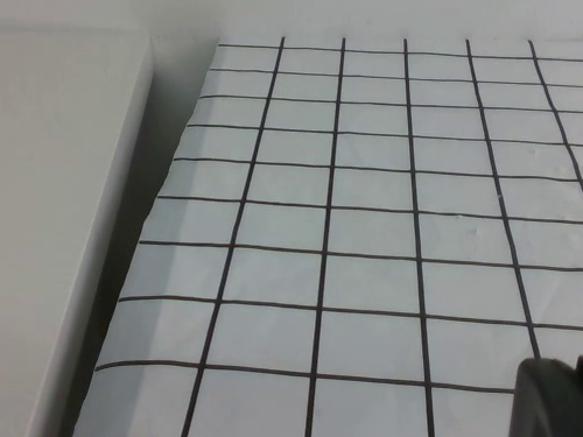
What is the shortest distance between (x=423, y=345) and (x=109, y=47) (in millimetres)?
374

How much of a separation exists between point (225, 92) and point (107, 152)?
0.103 meters

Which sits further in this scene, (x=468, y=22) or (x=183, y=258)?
(x=468, y=22)

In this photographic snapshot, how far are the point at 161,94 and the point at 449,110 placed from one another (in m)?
0.257

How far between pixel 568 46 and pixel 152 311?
40.2cm

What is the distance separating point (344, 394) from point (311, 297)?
2.33 inches

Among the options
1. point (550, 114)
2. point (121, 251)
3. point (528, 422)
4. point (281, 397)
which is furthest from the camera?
point (550, 114)

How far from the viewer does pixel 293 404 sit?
294 millimetres

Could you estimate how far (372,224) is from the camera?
387mm

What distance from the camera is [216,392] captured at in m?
0.299

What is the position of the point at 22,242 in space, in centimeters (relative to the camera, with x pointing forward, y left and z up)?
(37.8, 14.3, -1.3)

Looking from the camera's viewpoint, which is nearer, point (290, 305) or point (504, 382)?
point (504, 382)

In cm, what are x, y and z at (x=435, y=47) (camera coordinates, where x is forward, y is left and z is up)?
(55.9, -11.3, 13.5)

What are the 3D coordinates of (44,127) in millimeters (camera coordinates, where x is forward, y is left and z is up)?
(469, 163, 60)

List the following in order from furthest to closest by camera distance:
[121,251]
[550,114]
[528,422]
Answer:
[550,114] → [121,251] → [528,422]

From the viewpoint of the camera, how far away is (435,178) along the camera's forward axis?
16.55 inches

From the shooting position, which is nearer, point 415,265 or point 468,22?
point 415,265

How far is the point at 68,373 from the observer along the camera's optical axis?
0.328 meters

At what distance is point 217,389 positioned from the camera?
0.983 ft

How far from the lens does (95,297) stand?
1.267 feet

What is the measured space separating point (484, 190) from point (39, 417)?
267 millimetres

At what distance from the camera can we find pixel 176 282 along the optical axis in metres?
0.351

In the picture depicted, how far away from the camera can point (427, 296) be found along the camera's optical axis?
0.343 metres
